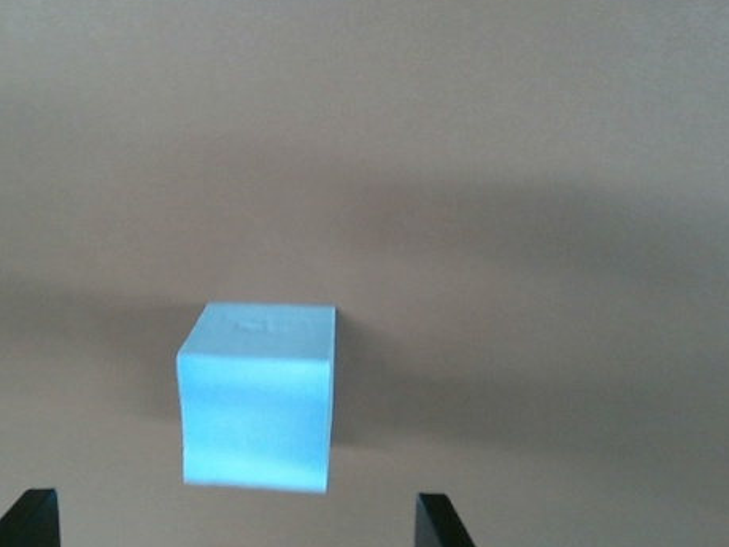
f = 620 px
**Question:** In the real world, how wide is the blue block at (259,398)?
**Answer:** 0.062 meters.

